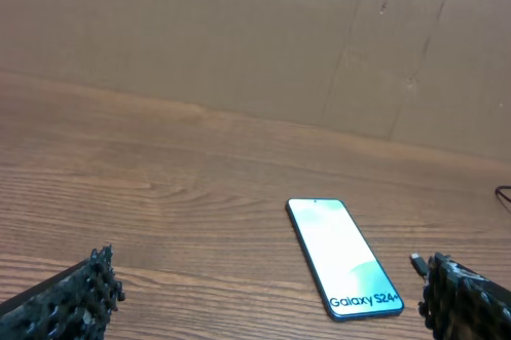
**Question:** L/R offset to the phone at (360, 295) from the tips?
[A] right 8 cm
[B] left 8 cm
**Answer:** [A] right 8 cm

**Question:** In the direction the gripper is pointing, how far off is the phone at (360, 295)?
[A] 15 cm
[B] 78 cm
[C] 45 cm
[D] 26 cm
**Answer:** [A] 15 cm

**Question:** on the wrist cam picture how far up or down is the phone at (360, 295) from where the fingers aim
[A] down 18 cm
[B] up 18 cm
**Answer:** [A] down 18 cm

